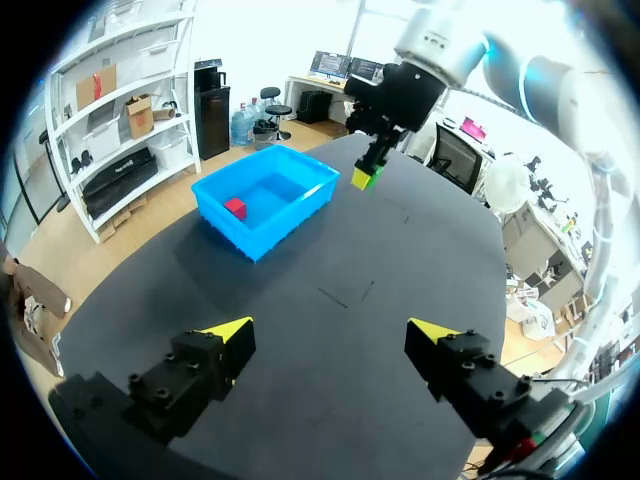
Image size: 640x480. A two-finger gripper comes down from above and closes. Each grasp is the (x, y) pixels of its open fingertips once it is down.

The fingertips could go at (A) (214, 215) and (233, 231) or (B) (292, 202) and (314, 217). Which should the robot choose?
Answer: B

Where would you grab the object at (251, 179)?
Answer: [[209, 232], [236, 215]]

